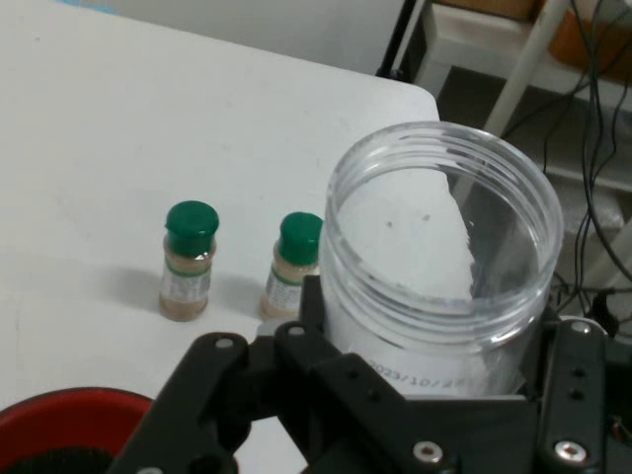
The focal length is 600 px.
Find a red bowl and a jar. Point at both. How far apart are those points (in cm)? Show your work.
Red bowl: at (75, 417), depth ~ 35.7 cm
Jar: at (192, 224), depth ~ 41.0 cm
Difference in the image plane ~ 12.9 cm
Depth difference = 41.0 - 35.7 = 5.3 cm
Distance = sqrt(difference in the image plane**2 + depth difference**2) = sqrt(12.9**2 + 5.3**2) = 13.9 cm
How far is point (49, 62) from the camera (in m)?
0.664
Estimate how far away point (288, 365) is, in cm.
13.6
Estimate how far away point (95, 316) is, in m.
0.460
